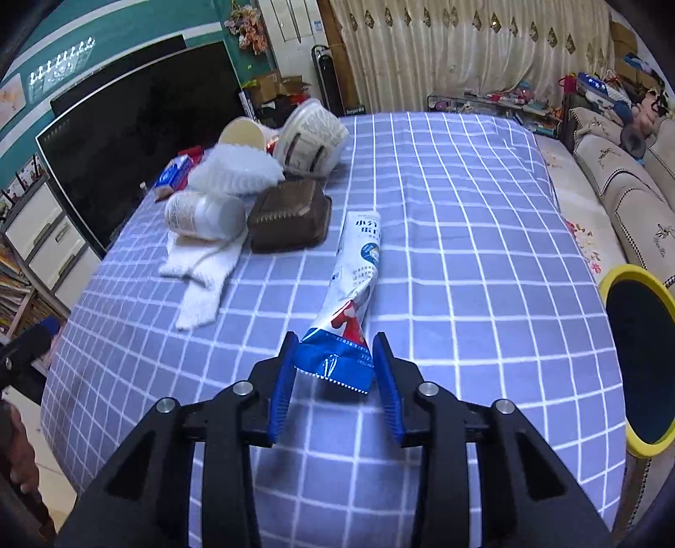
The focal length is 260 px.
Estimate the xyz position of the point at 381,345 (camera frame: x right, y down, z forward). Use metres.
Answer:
(0.020, 0.029, 0.107)

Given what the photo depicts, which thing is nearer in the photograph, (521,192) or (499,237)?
(499,237)

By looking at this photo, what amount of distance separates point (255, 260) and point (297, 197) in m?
0.061

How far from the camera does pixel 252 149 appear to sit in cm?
17.6

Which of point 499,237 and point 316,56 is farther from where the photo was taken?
point 316,56

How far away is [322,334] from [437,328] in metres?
0.067

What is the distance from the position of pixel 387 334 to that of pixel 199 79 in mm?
1997

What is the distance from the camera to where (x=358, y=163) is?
273mm

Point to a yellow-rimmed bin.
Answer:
[637, 358]

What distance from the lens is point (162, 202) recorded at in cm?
36.0

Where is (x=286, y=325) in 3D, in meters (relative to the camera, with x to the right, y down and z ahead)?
(-0.031, 0.030, 0.159)

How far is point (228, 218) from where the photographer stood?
0.211 metres

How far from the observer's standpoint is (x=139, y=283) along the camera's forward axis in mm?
228

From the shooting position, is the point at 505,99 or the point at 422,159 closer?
the point at 422,159

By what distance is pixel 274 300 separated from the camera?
0.173m

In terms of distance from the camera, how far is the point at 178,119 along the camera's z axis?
1229 millimetres

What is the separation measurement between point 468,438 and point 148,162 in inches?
70.34

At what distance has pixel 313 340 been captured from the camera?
0.363 feet
